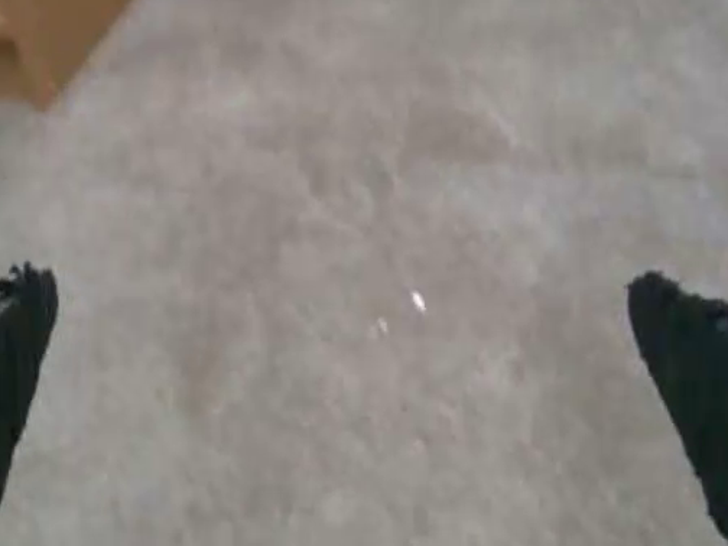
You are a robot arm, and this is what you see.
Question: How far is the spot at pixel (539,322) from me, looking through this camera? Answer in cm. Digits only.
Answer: 45

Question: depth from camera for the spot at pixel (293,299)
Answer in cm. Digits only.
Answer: 47

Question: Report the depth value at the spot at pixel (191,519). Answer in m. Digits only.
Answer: 0.37

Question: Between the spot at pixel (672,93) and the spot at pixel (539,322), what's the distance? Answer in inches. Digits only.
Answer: 9

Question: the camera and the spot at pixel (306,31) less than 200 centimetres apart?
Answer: yes

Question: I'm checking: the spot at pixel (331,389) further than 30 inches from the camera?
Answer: no

